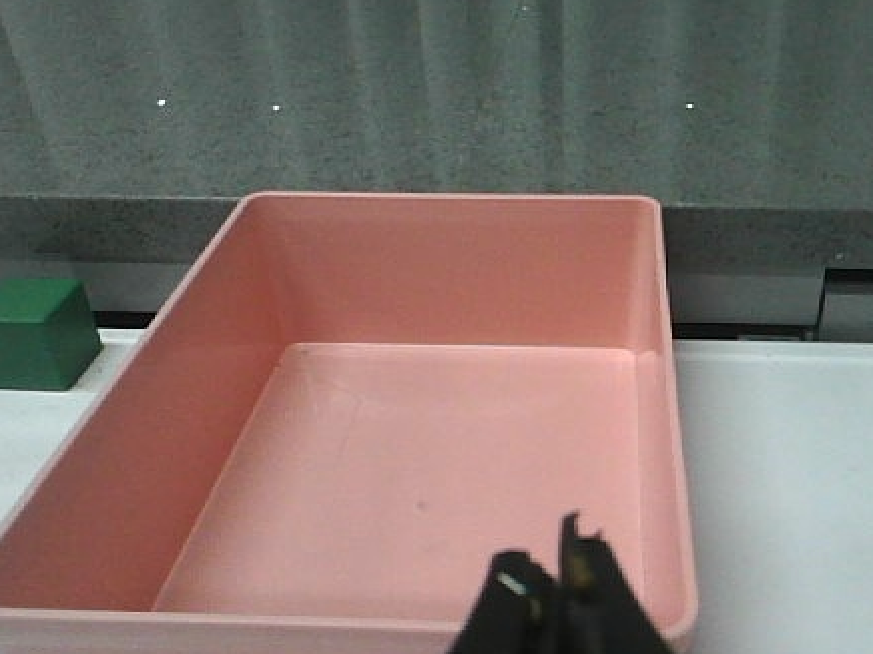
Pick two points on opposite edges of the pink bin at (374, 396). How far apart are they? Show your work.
Actual size ~ 23.7 cm
Edges: (31, 490), (685, 490)
Size in pixels = 685 - 31 = 654 px
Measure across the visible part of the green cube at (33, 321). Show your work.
Actual size ~ 6.5 cm
Edges: (33, 279), (33, 388)
Size in pixels = 388 - 279 = 109 px
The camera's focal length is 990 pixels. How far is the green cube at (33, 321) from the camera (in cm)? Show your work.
Depth = focal length * actual size / size in pixels = 990 * 6.5 / 109 = 59.0 cm
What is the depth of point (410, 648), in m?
0.31
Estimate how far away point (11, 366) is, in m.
0.58
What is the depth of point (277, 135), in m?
0.68
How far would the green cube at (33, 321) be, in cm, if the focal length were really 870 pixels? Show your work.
Depth = focal length * actual size / size in pixels = 870 * 6.5 / 109 = 51.9 cm
